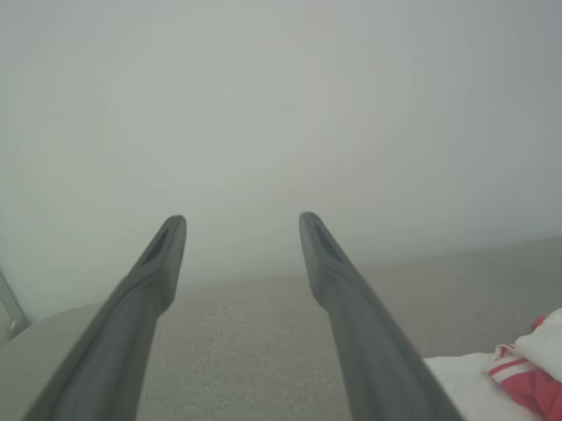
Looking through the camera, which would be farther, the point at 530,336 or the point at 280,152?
the point at 280,152

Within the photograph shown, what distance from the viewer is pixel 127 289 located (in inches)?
2.78

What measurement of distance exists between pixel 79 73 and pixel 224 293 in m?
0.46

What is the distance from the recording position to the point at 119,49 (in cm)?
45.7

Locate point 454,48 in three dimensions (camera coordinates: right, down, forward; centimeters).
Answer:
(31.3, -29.3, 52.4)

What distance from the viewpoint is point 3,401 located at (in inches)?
11.16

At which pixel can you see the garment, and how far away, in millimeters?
(557, 373), 214 millimeters

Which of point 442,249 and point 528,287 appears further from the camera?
point 442,249

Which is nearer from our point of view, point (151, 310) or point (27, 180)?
point (151, 310)

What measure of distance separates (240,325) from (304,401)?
0.418ft

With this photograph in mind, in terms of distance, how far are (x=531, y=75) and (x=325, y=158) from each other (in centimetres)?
42.6

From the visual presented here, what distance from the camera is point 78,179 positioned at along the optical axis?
0.52 metres

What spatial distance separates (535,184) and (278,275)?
583mm

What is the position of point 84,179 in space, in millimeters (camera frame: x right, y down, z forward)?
(-382, -59, 522)

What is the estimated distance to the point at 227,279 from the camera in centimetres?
62.8

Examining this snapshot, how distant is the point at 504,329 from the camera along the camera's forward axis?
0.32m

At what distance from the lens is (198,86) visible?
49.4 cm

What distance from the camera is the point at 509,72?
1.805ft
